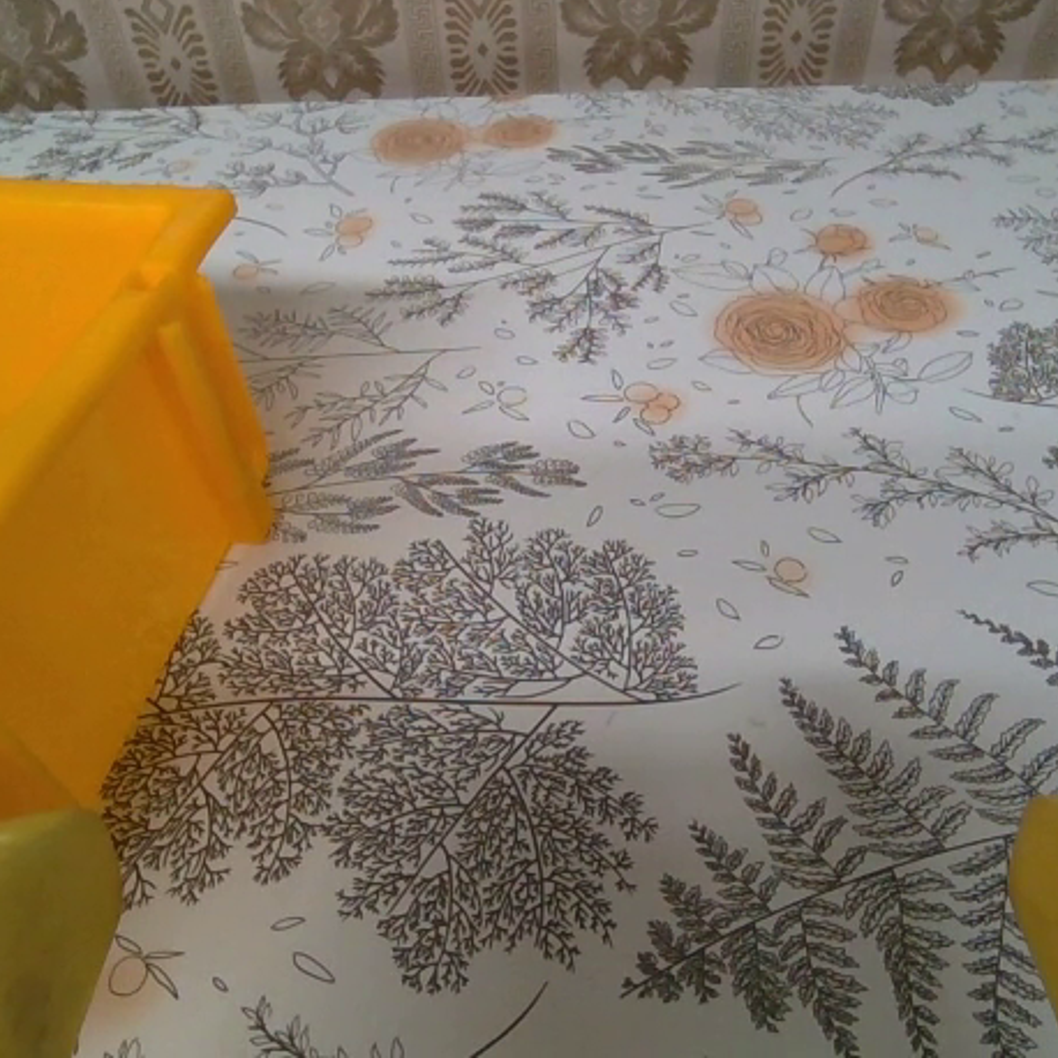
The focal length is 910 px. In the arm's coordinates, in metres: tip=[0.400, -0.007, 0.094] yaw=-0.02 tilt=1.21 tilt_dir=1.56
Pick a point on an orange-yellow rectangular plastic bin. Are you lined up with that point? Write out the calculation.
Orange-yellow rectangular plastic bin: at (42, 530)
Going straight down, the gripper lands at: (583, 1043)
Gap right in the picture ~ -0.084 m
Gap up in the picture ~ 0.061 m
Picture right, in the arm's axes = (cos(yaw), sin(yaw)) = (cos(-0.02), sin(-0.02)) = (1.000, -0.020)
Picture up, in the arm's axes = (-sin(yaw), cos(yaw)) = (0.020, 1.000)
Move = gap right * picture right + gap up * picture up = -0.084 * (1.000, -0.020) + 0.061 * (0.020, 1.000) = (-0.083, 0.063) m
Target = tip + move = (0.400, -0.007) + (-0.083, 0.063) = (0.317, 0.056) m
Length of the move = sqrt((-0.083)**2 + 0.063**2) = 0.104 m
Lined up (within 0.02 m)? 0.104 >= 0.02, so no
